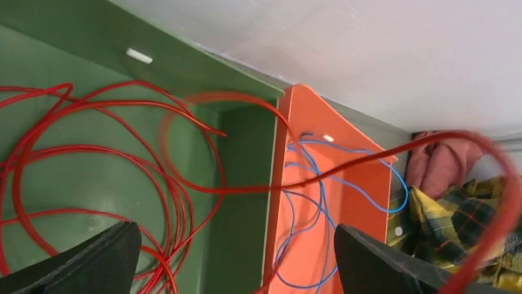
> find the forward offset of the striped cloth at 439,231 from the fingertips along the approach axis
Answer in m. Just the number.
0.158
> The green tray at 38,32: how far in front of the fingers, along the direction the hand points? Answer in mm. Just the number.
90
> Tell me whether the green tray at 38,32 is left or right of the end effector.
left
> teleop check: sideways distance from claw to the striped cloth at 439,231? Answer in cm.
right 26.3
